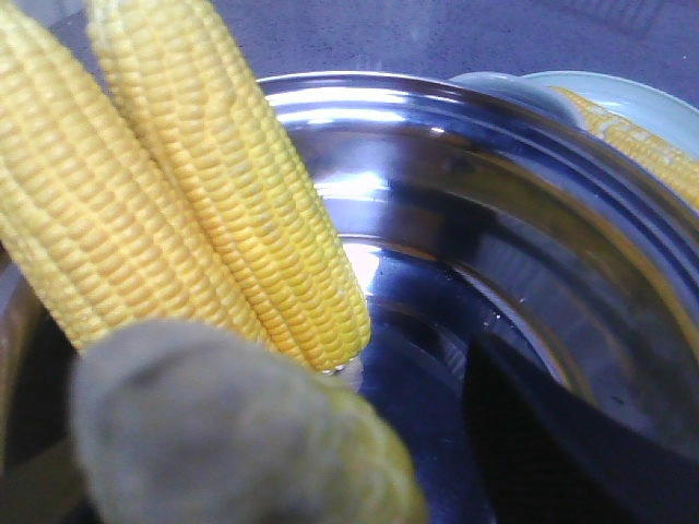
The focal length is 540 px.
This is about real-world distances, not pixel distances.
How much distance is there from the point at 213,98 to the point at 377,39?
0.37 m

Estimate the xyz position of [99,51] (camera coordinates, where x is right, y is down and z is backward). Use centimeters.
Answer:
(-7.1, -5.6, -16.2)

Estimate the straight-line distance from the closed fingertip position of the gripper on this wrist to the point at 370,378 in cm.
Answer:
14.5

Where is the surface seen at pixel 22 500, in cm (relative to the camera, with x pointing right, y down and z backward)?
(-3.7, 3.1, -6.4)

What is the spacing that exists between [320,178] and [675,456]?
19.2cm

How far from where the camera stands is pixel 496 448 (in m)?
0.10

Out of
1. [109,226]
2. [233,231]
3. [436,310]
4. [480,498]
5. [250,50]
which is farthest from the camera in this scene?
[250,50]

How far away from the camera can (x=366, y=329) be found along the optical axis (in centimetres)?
22.3

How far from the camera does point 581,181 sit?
20.2cm

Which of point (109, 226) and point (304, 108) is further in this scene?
point (304, 108)

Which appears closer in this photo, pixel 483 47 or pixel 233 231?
pixel 233 231

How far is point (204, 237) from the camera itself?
17.7cm

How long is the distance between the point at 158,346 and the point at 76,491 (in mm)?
44

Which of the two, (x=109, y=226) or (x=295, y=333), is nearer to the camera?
(x=109, y=226)

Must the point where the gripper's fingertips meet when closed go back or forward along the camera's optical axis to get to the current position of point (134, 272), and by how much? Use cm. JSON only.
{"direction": "forward", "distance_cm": 3.1}

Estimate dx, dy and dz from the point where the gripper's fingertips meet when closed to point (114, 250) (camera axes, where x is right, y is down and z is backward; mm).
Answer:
(-61, -27, -27)

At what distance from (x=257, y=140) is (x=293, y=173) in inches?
0.73

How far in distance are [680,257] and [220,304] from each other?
0.491ft

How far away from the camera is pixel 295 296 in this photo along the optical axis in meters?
0.20

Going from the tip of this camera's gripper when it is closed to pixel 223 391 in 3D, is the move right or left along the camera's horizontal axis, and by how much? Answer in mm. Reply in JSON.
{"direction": "left", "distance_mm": 18}

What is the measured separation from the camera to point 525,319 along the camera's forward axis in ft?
0.80

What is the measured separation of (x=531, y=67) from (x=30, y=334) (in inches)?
17.46

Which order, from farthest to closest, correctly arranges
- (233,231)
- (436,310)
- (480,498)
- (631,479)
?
(436,310), (480,498), (233,231), (631,479)

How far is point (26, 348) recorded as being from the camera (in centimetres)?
16.4

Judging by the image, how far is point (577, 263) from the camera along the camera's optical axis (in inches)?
8.29

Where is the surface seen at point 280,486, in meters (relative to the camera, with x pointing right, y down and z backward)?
(-0.007, 0.032, -0.070)

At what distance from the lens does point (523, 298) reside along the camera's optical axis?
24.2cm
